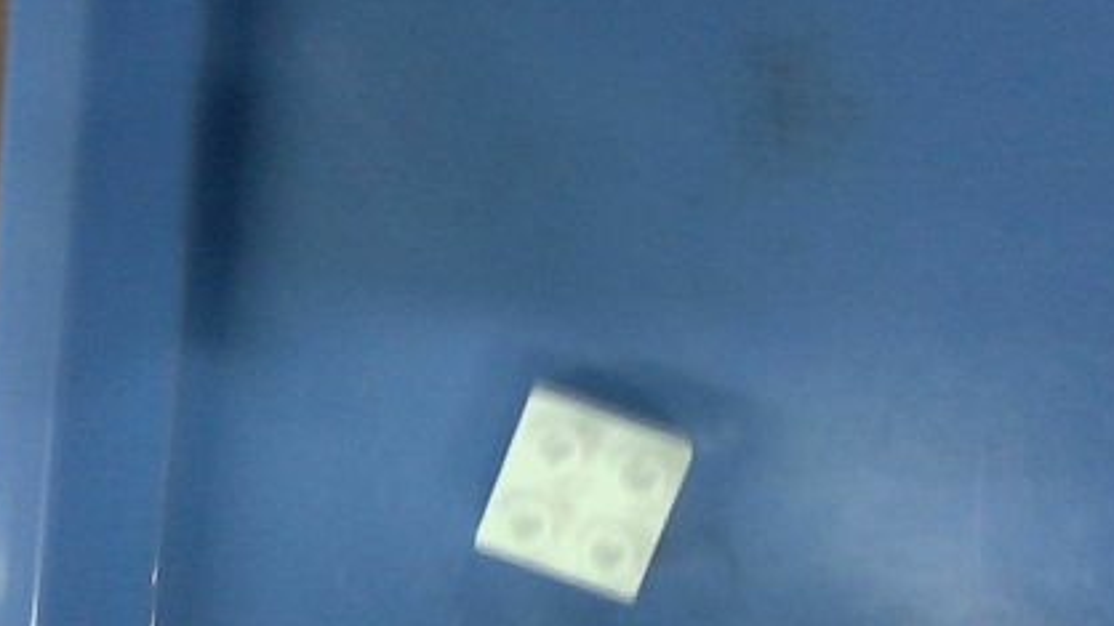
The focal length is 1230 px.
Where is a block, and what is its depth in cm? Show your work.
Pixel: (587, 491)
Endpoints: (502, 463), (667, 525)
Size in pixels = sqrt((667 - 502)^2 + (525 - 463)^2) = 176 px
Physical size: about 3.8 cm
Depth = focal length * physical size / size in pixels = 1230 * 3.8 / 176 = 26.6 cm
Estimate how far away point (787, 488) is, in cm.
27.6
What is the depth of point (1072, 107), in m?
0.262
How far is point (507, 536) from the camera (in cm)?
27.0
